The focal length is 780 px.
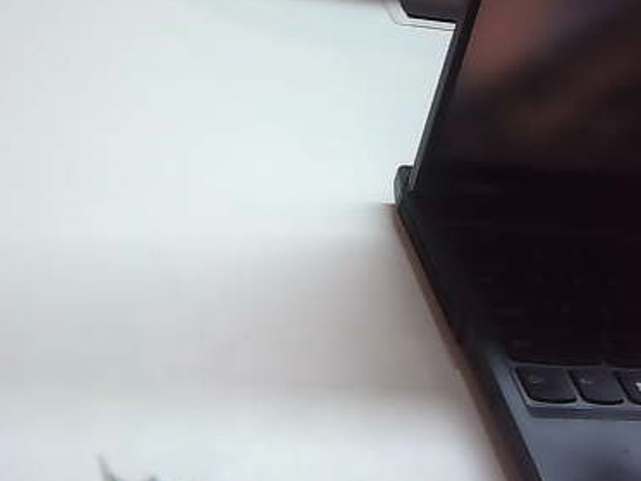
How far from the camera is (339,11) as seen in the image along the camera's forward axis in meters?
0.657

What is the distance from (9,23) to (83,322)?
30.0cm

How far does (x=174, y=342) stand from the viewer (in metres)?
0.305

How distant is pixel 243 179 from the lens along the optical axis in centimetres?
41.2

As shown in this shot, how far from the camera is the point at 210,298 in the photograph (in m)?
0.330

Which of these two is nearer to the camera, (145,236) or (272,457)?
(272,457)

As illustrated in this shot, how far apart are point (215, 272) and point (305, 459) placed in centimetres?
10.2

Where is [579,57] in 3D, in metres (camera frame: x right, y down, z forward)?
(0.118, -0.084, 0.369)

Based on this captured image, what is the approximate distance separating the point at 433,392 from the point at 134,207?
0.163 metres

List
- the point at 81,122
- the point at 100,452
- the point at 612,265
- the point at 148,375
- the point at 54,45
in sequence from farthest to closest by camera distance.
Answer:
the point at 54,45
the point at 81,122
the point at 612,265
the point at 148,375
the point at 100,452

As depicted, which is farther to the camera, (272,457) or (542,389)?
(542,389)

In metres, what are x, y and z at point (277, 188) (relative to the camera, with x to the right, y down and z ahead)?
(-0.023, -0.028, 0.412)

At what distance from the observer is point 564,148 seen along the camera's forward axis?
0.397 m

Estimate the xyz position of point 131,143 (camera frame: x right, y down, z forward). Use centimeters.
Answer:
(-10.3, -5.3, 41.8)

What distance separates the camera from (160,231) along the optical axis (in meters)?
0.360

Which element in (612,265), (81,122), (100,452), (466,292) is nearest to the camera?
(100,452)

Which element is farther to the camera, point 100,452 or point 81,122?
point 81,122

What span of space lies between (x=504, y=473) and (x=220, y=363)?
0.109 metres

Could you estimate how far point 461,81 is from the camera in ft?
1.203

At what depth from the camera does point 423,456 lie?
28.8cm

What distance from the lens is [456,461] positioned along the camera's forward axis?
0.948 ft

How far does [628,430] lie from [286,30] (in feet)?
1.334

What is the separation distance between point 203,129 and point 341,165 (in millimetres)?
82
